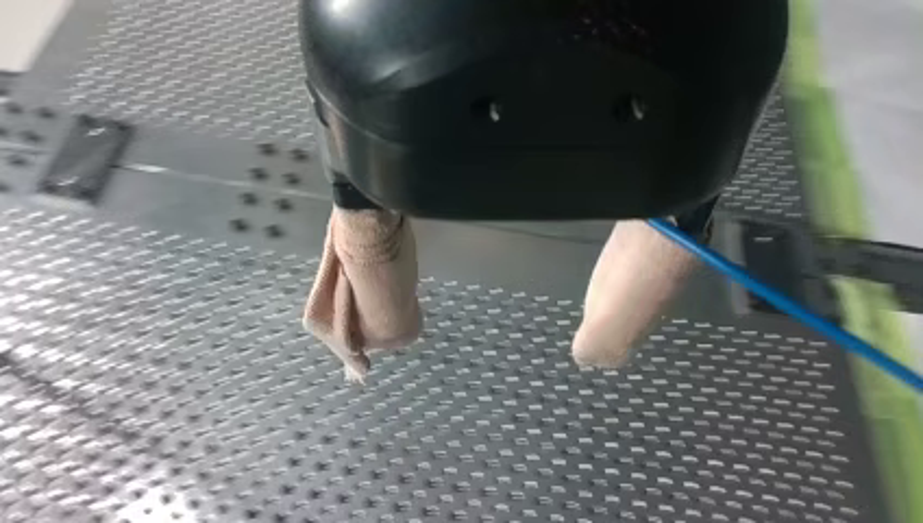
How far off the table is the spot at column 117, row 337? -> 0.0 in.
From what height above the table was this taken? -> 19.2 in.
